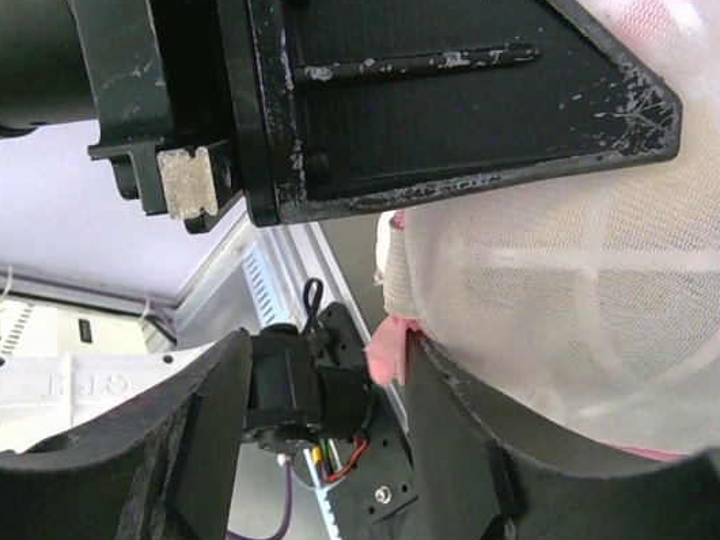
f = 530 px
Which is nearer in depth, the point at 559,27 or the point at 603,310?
point at 559,27
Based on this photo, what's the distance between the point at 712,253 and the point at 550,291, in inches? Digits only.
1.3
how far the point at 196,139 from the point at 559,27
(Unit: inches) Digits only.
2.7
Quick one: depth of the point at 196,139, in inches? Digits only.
3.1
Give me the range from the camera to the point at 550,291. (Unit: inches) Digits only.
4.8
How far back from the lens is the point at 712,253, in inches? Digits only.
4.5
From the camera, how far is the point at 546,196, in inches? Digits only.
4.5
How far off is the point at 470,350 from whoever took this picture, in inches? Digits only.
5.2
